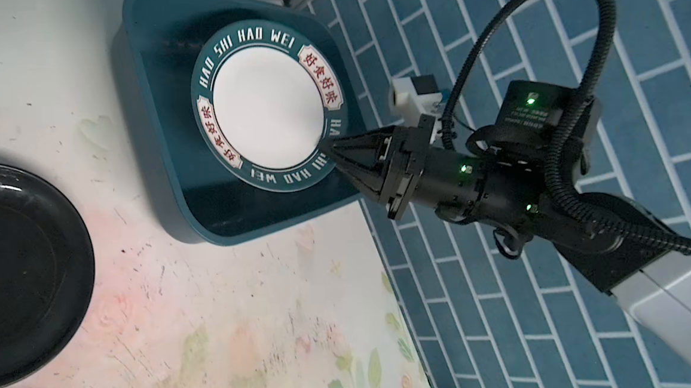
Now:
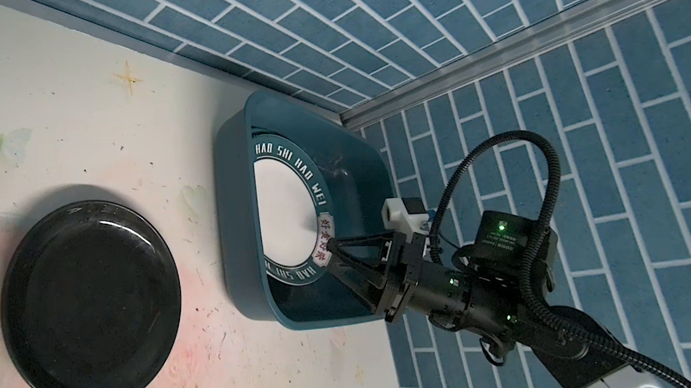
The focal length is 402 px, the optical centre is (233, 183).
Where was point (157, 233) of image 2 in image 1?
[47, 183]
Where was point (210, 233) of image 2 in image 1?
[126, 166]
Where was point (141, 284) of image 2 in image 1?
[41, 242]
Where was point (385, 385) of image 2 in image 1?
[368, 270]
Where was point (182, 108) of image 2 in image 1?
[60, 30]
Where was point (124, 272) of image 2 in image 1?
[15, 235]
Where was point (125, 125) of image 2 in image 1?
out of view
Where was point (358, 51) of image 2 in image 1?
out of view
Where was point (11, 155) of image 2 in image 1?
out of view
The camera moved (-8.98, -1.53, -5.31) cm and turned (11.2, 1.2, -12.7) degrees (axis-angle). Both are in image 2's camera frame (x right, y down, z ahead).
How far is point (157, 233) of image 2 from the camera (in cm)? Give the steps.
In image 1: (47, 183)
Lens distortion: small
With the camera's turn undone = (47, 183) rotated by (-11.2, -1.2, 12.7) degrees = (31, 219)
Disparity in x = 31 - 157 = -126 px
Pixels from centre = 31 - 233 = -202 px
Depth = (focal length × move right - pixels from centre × move ahead) / disparity = (402 × (-8.98) - (-202) × (-5.31)) / (-126) = (-3609.96 - 1072.62) / (-126) = -4682.58 / (-126) = 37.2 cm
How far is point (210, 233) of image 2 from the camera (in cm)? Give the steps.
In image 1: (126, 166)
Lens distortion: small
With the camera's turn undone = (126, 166) rotated by (-11.2, -1.2, 12.7) degrees = (114, 220)
Disparity in x = 114 - 210 = -96 px
Pixels from centre = 114 - 233 = -119 px
Depth = (focal length × move right - pixels from centre × move ahead) / disparity = (402 × (-8.98) - (-119) × (-5.31)) / (-96) = (-3609.96 - 631.89) / (-96) = -4241.85 / (-96) = 44.2 cm
